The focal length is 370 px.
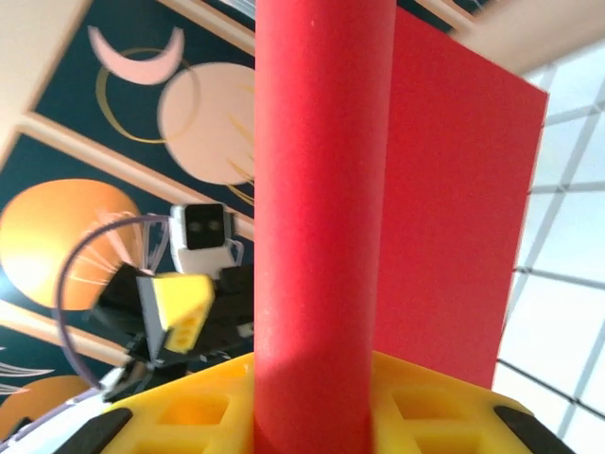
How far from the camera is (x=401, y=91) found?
106 millimetres

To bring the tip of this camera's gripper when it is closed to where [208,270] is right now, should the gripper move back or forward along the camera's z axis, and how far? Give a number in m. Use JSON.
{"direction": "forward", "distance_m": 0.237}

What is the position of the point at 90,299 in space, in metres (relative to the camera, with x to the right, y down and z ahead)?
(-0.424, 0.136, 0.741)

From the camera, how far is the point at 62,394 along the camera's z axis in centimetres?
74.8

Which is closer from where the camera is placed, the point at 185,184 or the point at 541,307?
the point at 541,307

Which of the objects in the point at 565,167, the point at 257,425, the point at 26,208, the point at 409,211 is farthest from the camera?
the point at 26,208

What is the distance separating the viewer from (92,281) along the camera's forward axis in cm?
74.0

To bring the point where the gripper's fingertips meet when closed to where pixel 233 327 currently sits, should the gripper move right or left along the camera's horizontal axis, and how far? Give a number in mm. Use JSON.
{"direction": "left", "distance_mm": 60}

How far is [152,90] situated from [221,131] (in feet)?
0.512

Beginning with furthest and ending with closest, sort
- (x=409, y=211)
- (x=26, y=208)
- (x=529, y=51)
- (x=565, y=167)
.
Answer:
(x=26, y=208) → (x=529, y=51) → (x=565, y=167) → (x=409, y=211)

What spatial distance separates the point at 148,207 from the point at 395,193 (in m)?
0.731

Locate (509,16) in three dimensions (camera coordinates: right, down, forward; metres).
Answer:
(0.295, -0.304, 0.524)

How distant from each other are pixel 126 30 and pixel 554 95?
0.752 meters

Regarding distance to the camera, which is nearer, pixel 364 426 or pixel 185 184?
pixel 364 426

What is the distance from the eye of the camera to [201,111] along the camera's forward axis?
2.536 feet

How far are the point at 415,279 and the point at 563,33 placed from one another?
0.578m

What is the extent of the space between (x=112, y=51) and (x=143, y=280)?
0.657 meters

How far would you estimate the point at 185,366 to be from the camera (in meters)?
0.384

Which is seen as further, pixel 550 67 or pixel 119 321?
pixel 550 67

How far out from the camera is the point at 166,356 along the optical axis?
259 millimetres

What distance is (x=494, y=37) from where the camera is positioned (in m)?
0.571

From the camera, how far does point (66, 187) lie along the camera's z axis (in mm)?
719

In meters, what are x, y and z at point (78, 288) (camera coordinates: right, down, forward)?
(-0.443, 0.115, 0.735)

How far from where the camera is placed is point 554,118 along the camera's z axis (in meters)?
0.469

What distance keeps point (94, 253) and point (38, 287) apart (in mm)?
119

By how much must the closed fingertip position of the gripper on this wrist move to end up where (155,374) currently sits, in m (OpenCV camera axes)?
(-0.146, 0.106, 0.272)

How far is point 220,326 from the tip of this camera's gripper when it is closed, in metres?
0.227
